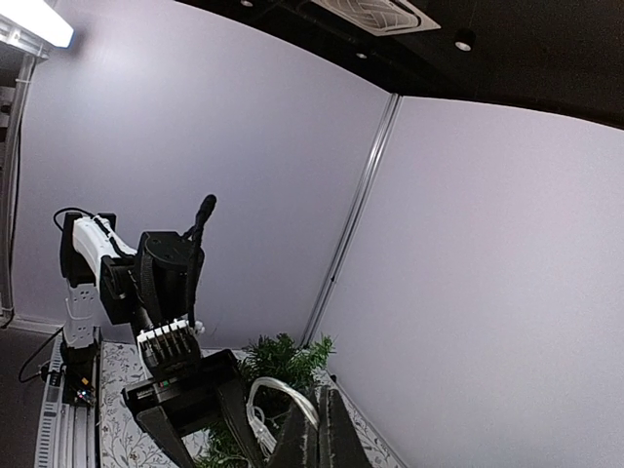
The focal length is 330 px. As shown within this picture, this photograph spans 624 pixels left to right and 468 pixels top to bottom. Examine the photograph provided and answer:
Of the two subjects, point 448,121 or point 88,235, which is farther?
point 448,121

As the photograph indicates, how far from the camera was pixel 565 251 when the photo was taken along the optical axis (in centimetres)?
52.4

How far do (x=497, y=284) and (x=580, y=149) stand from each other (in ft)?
1.123

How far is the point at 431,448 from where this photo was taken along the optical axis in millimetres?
685

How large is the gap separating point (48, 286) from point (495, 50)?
408.1cm

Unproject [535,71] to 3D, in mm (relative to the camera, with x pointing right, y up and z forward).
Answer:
(2476, 1782, 2827)

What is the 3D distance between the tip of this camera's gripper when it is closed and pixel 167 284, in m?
0.209

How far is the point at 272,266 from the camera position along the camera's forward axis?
1.039 m

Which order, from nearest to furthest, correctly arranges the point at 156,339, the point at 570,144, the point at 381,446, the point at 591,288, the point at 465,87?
1. the point at 156,339
2. the point at 591,288
3. the point at 570,144
4. the point at 381,446
5. the point at 465,87

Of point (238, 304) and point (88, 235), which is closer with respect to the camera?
point (88, 235)

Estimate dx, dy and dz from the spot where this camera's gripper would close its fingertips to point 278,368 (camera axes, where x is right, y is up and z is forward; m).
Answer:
(-0.050, -0.138, 0.343)

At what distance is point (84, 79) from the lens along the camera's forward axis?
0.596m

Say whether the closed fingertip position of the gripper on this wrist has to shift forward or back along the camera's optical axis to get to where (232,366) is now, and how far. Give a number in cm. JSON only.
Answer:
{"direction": "forward", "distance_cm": 15.8}

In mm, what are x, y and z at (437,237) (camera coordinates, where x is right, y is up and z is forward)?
(318, -14, 813)

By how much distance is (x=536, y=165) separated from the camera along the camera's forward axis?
597 millimetres

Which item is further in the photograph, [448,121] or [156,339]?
[448,121]

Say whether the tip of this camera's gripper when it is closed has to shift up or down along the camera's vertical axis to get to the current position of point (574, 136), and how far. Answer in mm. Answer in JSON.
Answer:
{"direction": "up", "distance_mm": 248}

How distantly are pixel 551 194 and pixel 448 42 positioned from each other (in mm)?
3298

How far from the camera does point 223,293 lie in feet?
3.250

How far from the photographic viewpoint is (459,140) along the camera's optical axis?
30.92 inches

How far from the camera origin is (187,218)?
0.854m

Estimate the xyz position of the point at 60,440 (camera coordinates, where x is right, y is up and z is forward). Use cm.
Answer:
(-51.6, -42.6, 44.8)

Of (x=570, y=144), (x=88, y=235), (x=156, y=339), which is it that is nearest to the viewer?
(x=156, y=339)

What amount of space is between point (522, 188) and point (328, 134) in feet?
1.855

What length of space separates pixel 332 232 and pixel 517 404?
0.756 metres

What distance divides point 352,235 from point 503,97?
3412 millimetres

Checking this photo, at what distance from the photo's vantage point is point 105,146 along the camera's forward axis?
68.2cm
